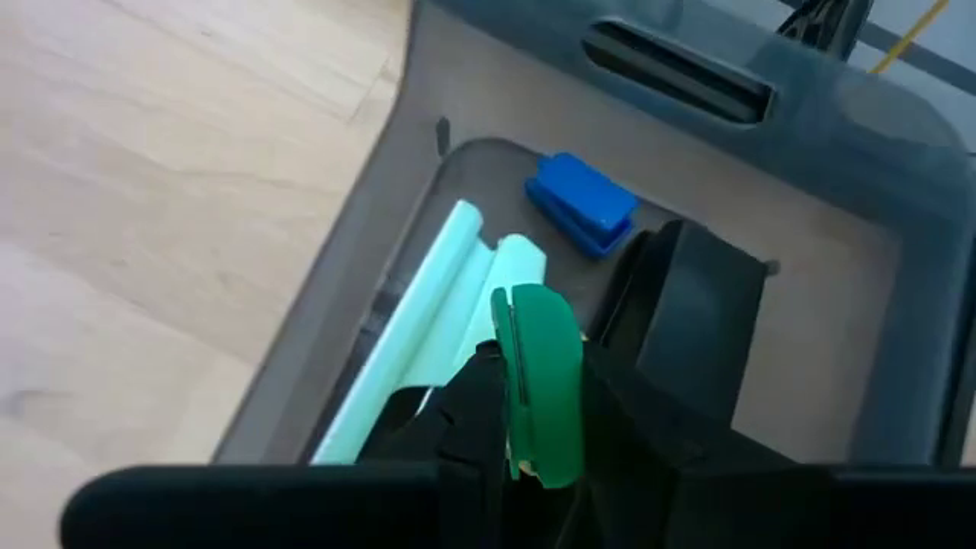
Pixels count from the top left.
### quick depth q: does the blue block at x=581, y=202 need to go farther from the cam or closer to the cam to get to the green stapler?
Closer.

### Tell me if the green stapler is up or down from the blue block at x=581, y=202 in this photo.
Down.

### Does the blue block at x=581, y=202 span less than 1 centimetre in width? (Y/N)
N.

